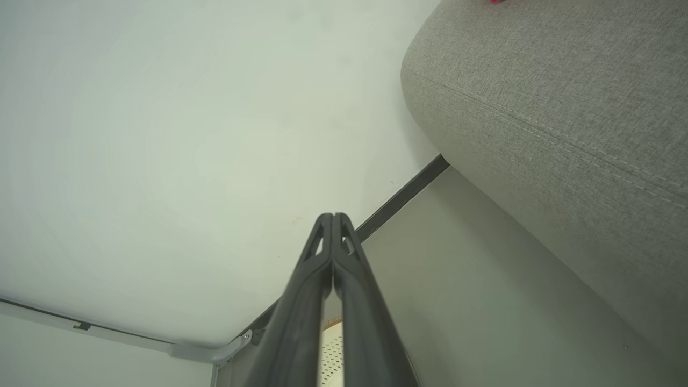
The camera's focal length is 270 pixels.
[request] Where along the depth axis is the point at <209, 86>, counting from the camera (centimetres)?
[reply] 46.5 cm.
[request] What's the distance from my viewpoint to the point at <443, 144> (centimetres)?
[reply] 40.5 cm.
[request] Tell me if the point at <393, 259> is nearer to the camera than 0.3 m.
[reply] No.
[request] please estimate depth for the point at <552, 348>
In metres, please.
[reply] 0.376 m.
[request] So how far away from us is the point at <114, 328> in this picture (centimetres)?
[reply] 79.6 cm.
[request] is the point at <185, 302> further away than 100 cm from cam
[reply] No.
